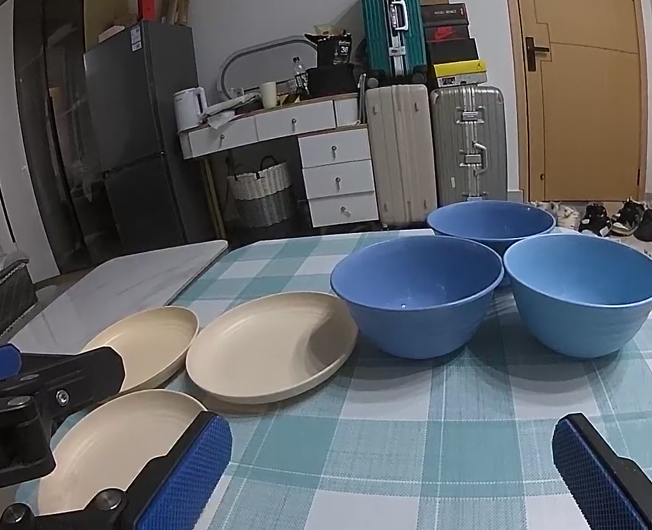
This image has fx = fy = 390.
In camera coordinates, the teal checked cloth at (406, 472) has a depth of 25.6 centimeters.
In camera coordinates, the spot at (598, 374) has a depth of 29.3 centimeters.
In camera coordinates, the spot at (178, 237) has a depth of 215.7 centimeters.
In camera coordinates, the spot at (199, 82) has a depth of 225.1 centimeters.
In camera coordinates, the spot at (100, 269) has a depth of 125.2 centimeters.
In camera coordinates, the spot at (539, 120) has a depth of 200.4 centimeters.
